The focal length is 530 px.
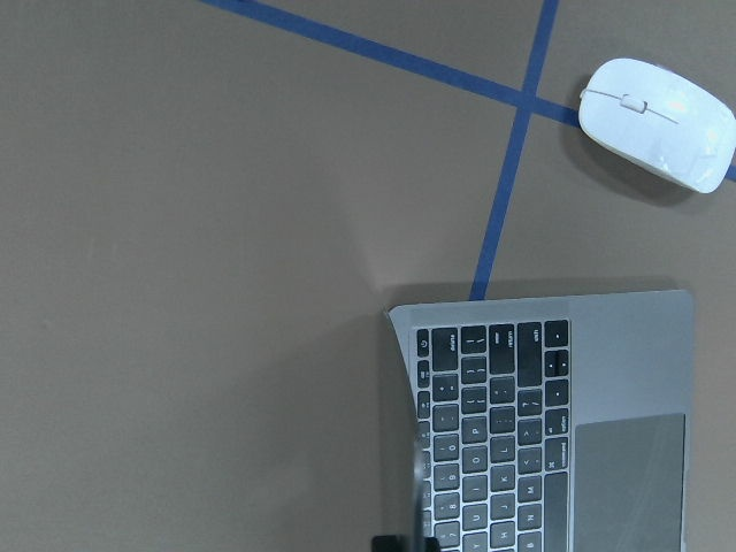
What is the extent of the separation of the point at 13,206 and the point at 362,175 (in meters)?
0.187

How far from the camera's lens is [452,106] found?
1.057 feet

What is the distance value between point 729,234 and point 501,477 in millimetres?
227

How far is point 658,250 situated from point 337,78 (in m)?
0.235

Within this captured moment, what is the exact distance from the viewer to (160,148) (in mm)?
289

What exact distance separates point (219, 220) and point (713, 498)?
386 mm

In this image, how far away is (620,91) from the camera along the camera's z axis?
323mm

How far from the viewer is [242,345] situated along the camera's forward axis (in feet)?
1.002

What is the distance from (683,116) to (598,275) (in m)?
0.108

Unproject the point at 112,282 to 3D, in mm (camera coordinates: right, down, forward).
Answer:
(-139, 2, 289)

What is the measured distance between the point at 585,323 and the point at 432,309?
102 mm

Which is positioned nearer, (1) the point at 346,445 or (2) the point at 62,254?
(2) the point at 62,254

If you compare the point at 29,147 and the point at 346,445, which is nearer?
the point at 29,147

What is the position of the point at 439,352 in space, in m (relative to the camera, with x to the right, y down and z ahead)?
(0.042, 0.044, 0.315)

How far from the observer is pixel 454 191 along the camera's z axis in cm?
32.6

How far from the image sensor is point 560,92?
33.5 centimetres

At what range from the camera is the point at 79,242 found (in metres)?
0.285

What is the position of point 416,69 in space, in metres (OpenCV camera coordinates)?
(0.029, -0.124, 0.316)

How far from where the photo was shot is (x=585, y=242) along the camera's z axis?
0.343m

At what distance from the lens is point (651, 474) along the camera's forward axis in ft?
1.158
